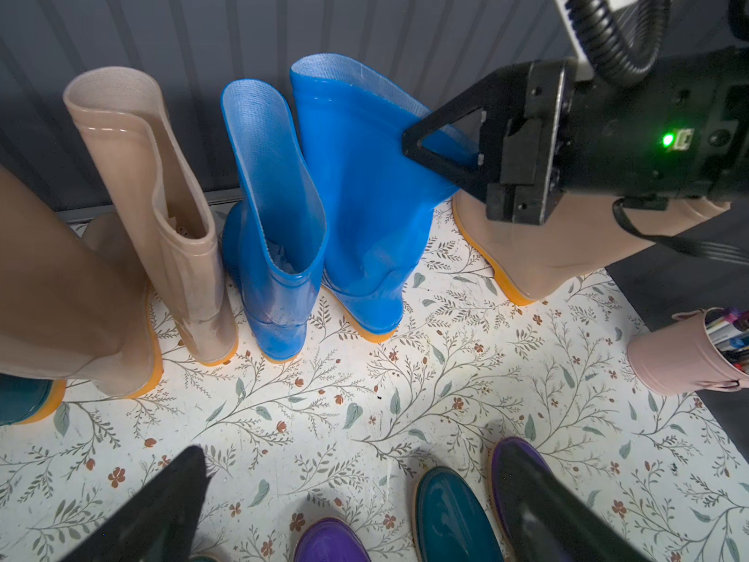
Question: If the arm slides the dark teal rain boot @ (453, 531) to the right in the image, does that move it away from or toward the beige boot @ (113, 98)?
Answer: away from

Question: Would a rightward swipe starting at the beige boot @ (113, 98), as seen by the camera, head toward the dark teal rain boot @ (453, 531)?
Answer: yes

Question: If they were matching objects, which would take up fewer pixels in this wrist-camera shot, the beige boot @ (113, 98) or the dark teal rain boot @ (453, 531)?
Answer: the dark teal rain boot

